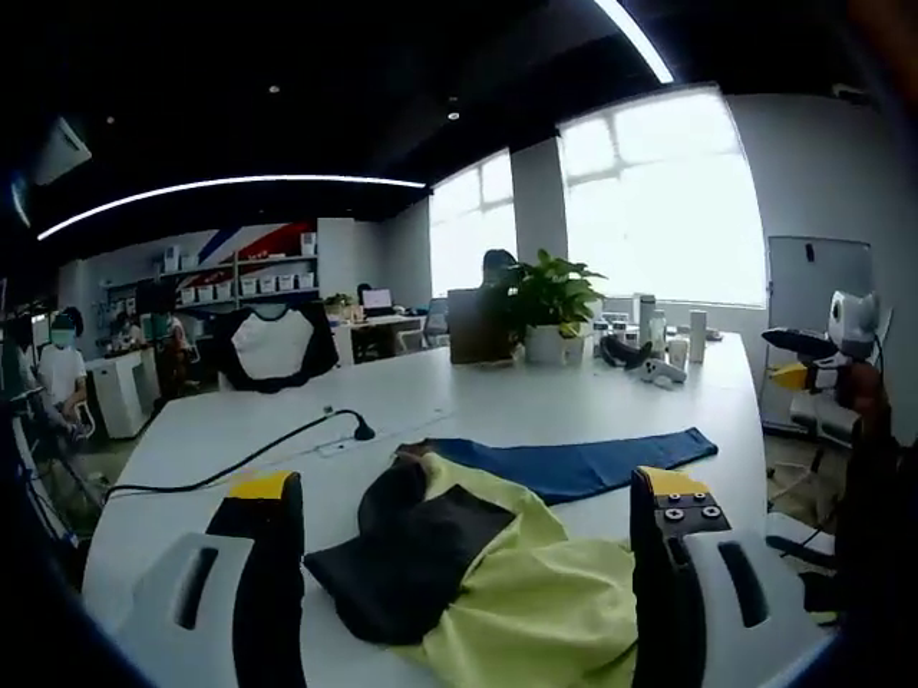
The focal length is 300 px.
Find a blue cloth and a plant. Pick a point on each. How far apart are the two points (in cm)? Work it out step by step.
Blue cloth: at (562, 473), depth ≈ 35.7 cm
Plant: at (550, 293), depth ≈ 88.2 cm
Gap in the image plane ≈ 34.2 cm
Depth gap = 88.2 − 35.7 = 52.5 cm
Straight-line distance = √(gap in the image plane² + depth gap²) = √(34.2² + 52.5²) = 62.7 cm
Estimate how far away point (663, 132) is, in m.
1.615
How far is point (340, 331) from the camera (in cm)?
270.1
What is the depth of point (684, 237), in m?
1.749
